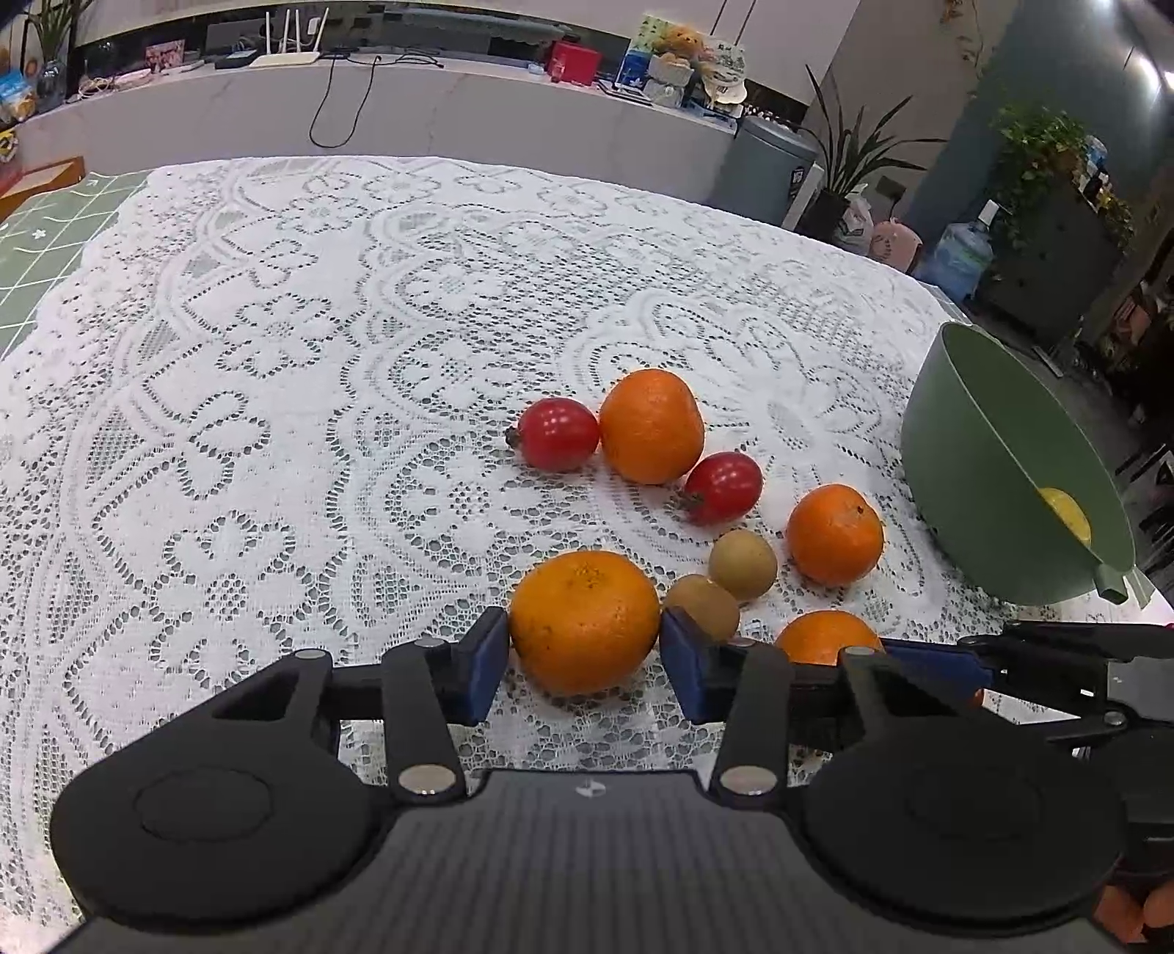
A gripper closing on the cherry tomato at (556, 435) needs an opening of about 3.2 cm.
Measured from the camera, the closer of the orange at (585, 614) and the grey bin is the orange.
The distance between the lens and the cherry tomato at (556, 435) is 21.0 cm.
